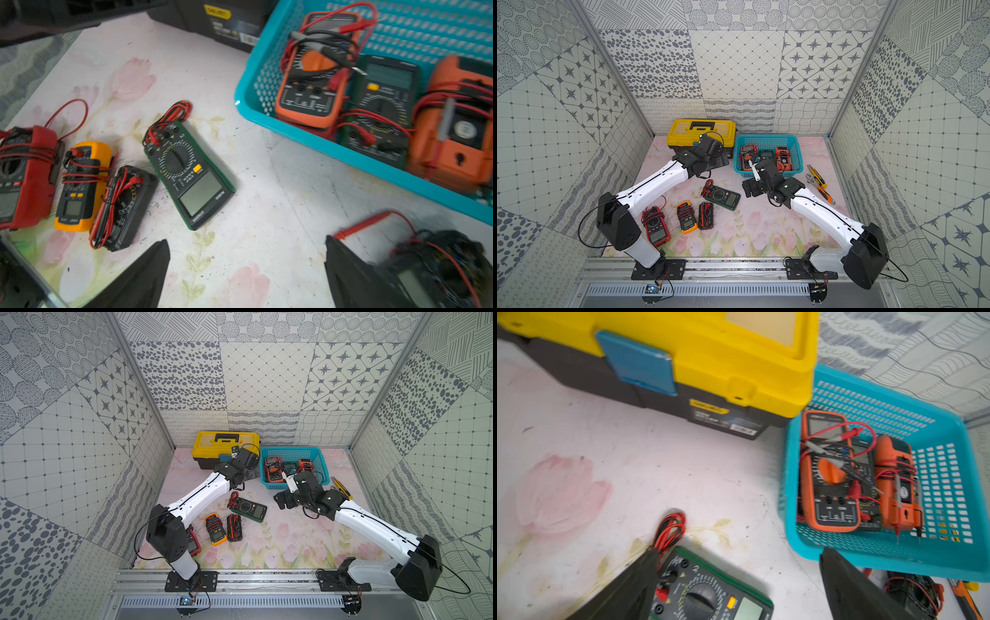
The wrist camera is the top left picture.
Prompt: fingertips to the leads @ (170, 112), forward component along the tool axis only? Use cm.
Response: In the gripper's forward direction, the gap from the tips to the leads @ (170, 112) measures 27.0 centimeters.

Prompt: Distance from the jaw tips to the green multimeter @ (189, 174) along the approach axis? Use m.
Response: The forward offset of the green multimeter @ (189, 174) from the gripper's fingertips along the tool axis is 0.171 meters.

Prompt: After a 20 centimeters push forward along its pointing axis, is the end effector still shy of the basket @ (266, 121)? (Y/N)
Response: N

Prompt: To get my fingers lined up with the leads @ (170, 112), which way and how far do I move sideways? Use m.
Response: With respect to the gripper tips, the lateral displacement of the leads @ (170, 112) is 0.147 meters to the left.

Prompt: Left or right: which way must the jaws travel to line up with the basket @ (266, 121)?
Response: The basket @ (266, 121) is positioned to the gripper's right.

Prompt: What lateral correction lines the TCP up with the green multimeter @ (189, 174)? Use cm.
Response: The lateral offset of the green multimeter @ (189, 174) from the gripper fingertips is 8.9 centimeters to the left.

